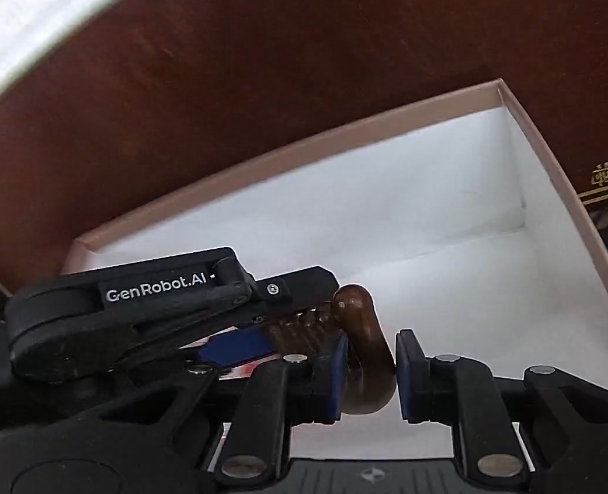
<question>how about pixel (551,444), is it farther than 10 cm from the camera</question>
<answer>No.</answer>
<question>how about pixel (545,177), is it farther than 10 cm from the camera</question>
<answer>Yes.</answer>
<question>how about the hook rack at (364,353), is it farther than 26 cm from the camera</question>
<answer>No.</answer>
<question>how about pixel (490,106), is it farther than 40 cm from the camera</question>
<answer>No.</answer>
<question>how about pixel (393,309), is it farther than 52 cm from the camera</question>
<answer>No.</answer>
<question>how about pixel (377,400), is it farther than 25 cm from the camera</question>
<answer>No.</answer>
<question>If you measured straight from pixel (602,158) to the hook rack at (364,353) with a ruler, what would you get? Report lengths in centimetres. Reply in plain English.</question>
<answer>~21.4 cm</answer>
